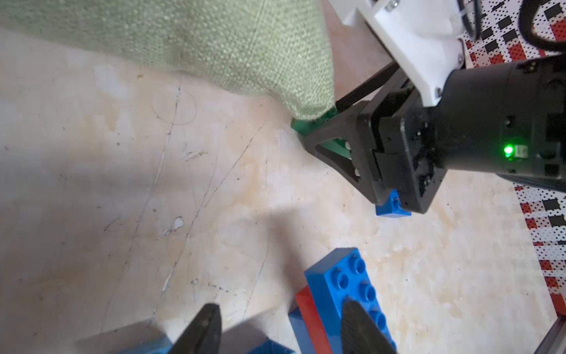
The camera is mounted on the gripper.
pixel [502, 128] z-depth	13 cm
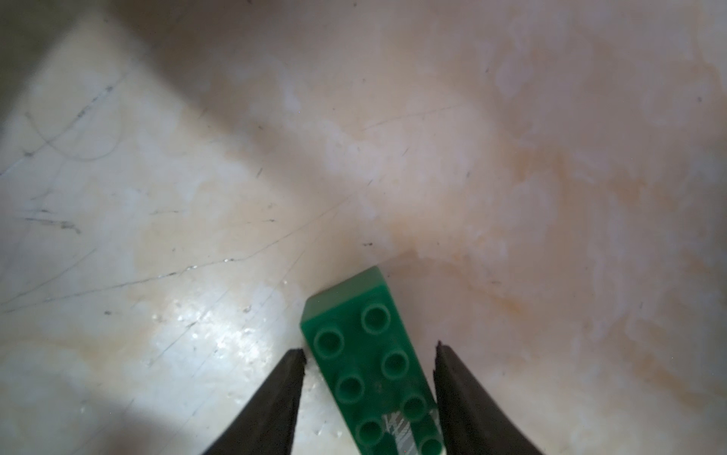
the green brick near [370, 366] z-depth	8 cm
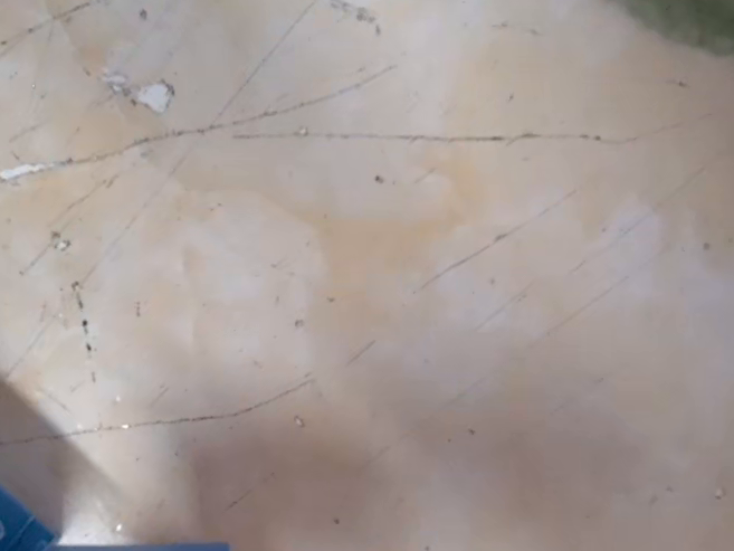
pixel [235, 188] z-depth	17 cm
